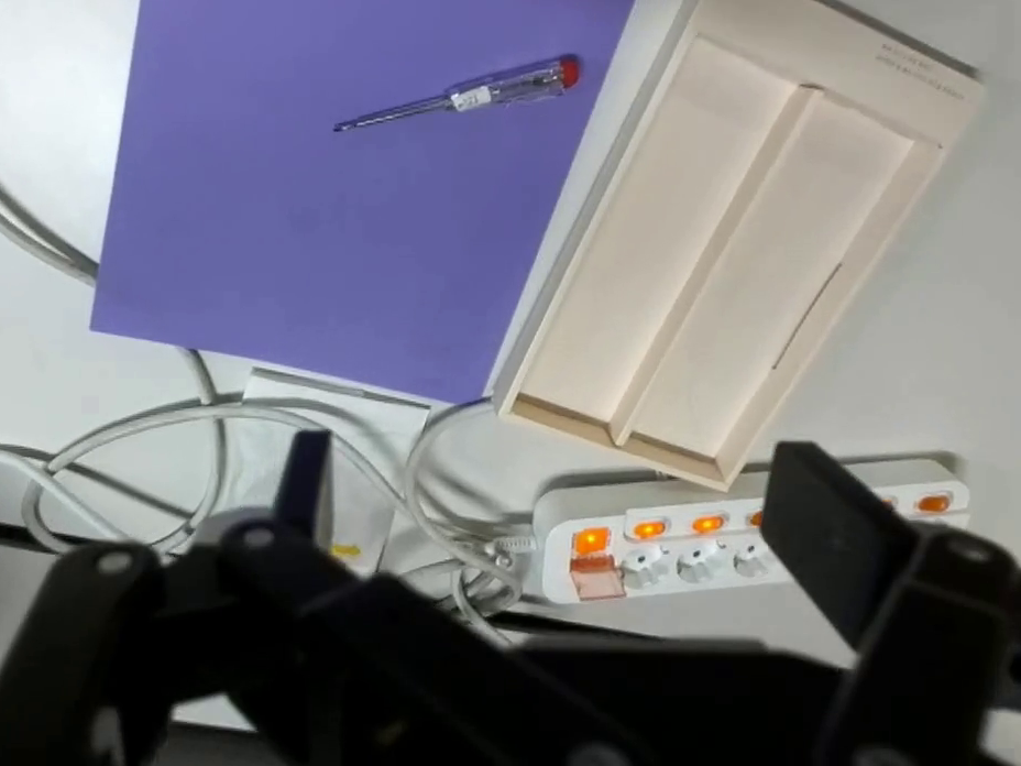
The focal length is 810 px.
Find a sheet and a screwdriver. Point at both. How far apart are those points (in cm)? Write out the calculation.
Sheet: pixel (310, 239), depth ≈ 49.5 cm
Screwdriver: pixel (475, 98), depth ≈ 45.4 cm
Offset across the image ≈ 12.1 cm
Depth offset = 49.5 - 45.4 = 4.1 cm
Total distance = √(offset across the image² + depth offset²) = √(12.1² + 4.1²) = 12.8 cm
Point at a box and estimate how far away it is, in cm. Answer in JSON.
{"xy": [838, 55], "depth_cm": 44.8}
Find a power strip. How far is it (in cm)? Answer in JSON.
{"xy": [727, 527], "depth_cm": 58.8}
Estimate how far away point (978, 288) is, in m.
0.551
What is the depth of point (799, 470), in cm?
14.7
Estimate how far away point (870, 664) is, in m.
0.085
